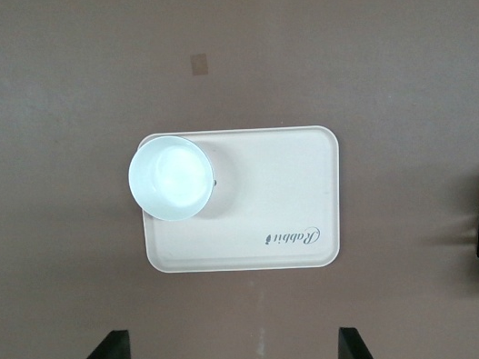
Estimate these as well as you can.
**Question:** Does the robot need to move its hand up or down, as its camera sees things, to point at the white bowl located at column 171, row 170? Answer in a sentence.
**Answer:** Go up.

**Question:** Say whether the arm needs to shift left or right to align with the white bowl located at column 171, row 170. Answer in a sentence.
**Answer:** It's left for the white bowl located at column 171, row 170.

